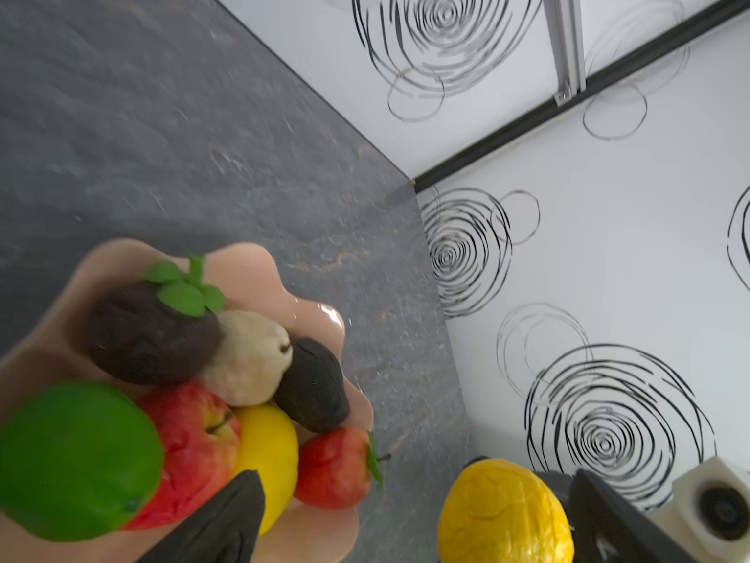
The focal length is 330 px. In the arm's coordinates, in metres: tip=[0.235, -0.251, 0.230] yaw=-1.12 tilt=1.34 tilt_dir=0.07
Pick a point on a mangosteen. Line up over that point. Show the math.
Mangosteen: pixel (150, 339)
Spot straight below the gripper: (100, 532)
Gap right in the image: about -0.038 m, ignoring height (the point only appears right of the landing spot because of the viewpoint)
Gap up in the image: about 0.072 m
Image right, in the arm's axes = (cos(yaw), sin(yaw)) = (cos(-1.12), sin(-1.12)) = (0.436, -0.900)
Image up, in the arm's axes = (-sin(yaw), cos(yaw)) = (0.900, 0.436)
Move = gap right * image right + gap up * image up = -0.038 * (0.436, -0.900) + 0.072 * (0.900, 0.436) = (0.048, 0.066) m
Target = tip + move = (0.235, -0.251) + (0.048, 0.066) = (0.283, -0.185) m
Distance to move = sqrt(0.048^2 + 0.066^2) = 0.082 m
Lined up before the move (within 0.02 m)? 0.082 >= 0.02, so no
